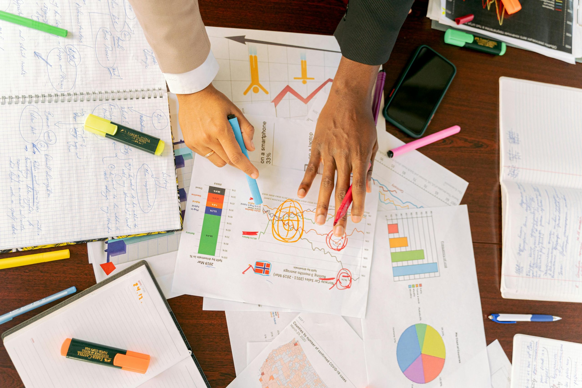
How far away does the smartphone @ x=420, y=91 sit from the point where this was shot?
65.6 cm
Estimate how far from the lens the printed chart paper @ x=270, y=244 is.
61.7 cm
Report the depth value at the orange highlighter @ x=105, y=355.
56.6 cm
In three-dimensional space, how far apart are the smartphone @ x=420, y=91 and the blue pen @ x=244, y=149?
29.9 cm
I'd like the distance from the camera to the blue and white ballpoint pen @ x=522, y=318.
65.2 cm
